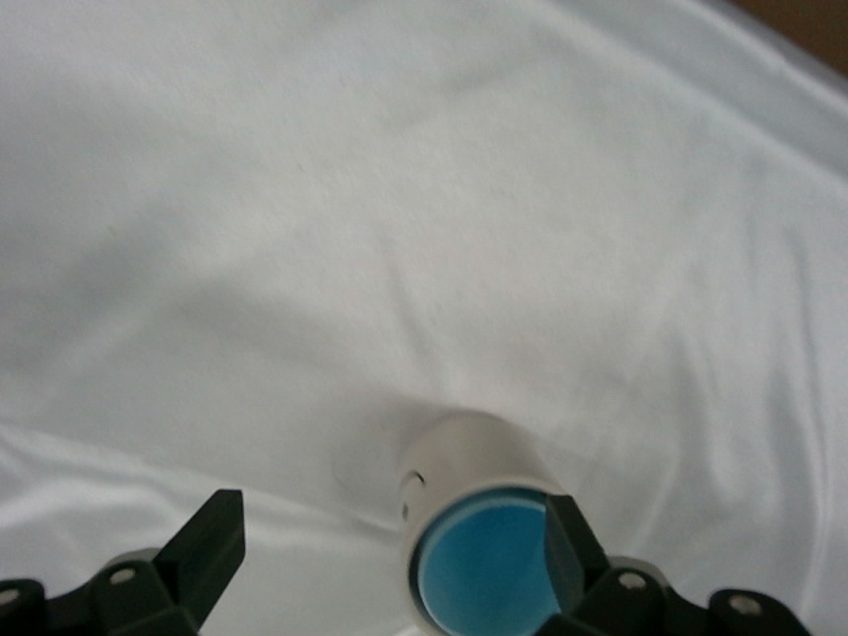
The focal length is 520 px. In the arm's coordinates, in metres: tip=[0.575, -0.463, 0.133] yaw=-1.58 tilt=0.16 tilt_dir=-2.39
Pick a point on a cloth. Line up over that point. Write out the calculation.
Cloth: pixel (398, 199)
Where the gripper would land: (383, 386)
Offset right in the image ~ 0.011 m
Offset up in the image ~ 0.104 m
Image right, in the arm's axes = (cos(yaw), sin(yaw)) = (cos(-1.58), sin(-1.58)) = (-0.009, -1.000)
Image up, in the arm's axes = (-sin(yaw), cos(yaw)) = (1.000, -0.009)
Move = offset right * image right + offset up * image up = 0.011 * (-0.009, -1.000) + 0.104 * (1.000, -0.009) = (0.104, -0.012) m
Goal = tip + move = (0.575, -0.463) + (0.104, -0.012) = (0.679, -0.475) m
Distance to move = sqrt(0.104**2 + (-0.012)**2) = 0.105 m
Lined up before moving (within 0.02 m)? 0.105 >= 0.02, so no
